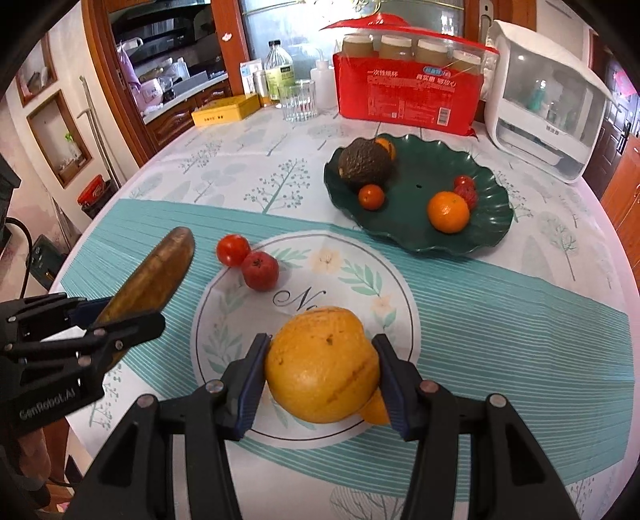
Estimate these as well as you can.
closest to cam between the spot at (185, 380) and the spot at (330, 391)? spot at (330, 391)
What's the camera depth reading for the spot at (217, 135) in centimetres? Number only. 46.3
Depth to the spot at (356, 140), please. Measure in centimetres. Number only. 25.6
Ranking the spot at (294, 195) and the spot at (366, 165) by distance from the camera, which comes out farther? spot at (294, 195)
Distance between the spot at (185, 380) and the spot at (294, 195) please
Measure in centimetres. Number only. 24.2
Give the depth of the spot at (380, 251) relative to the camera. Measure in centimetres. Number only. 23.5
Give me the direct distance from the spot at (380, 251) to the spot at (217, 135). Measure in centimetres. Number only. 47.9
